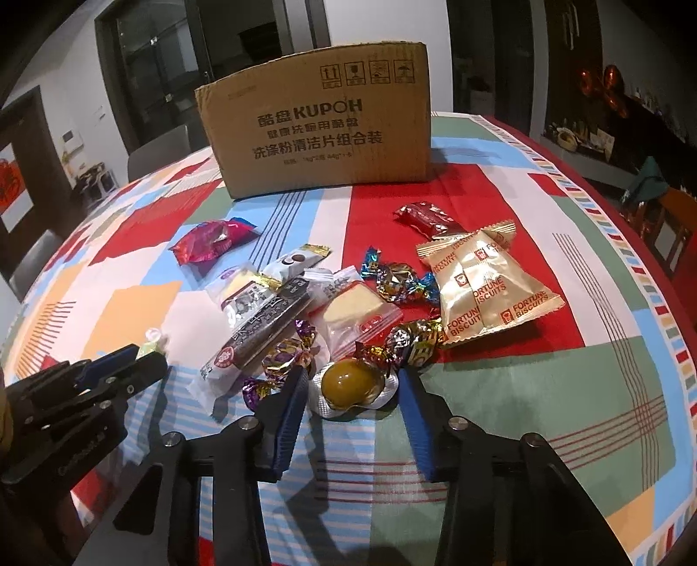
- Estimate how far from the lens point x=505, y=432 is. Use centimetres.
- 10.0 centimeters
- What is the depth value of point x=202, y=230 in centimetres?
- 21.0 centimeters
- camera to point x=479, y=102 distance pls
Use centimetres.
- 236.6 centimeters
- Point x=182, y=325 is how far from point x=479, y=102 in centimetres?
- 370.3 centimeters
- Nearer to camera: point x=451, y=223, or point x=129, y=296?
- Point x=451, y=223
